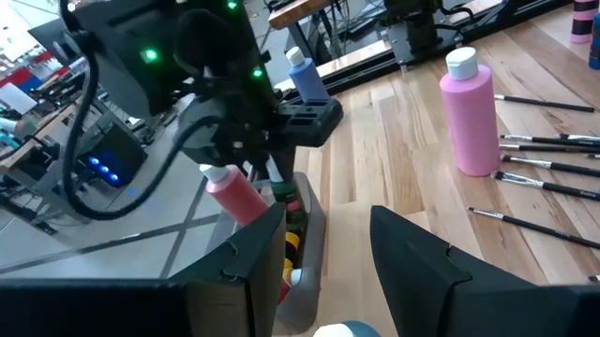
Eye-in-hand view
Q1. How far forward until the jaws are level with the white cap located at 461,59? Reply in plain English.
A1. To be level with the white cap located at 461,59, the gripper must still advance 22.4 cm.

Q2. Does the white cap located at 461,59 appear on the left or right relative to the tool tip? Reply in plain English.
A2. For alignment with the white cap located at 461,59, the direction of travel is right.

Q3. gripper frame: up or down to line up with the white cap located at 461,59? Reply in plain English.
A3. To aim directly at the white cap located at 461,59, the end effector must shift, in its own frame, up.

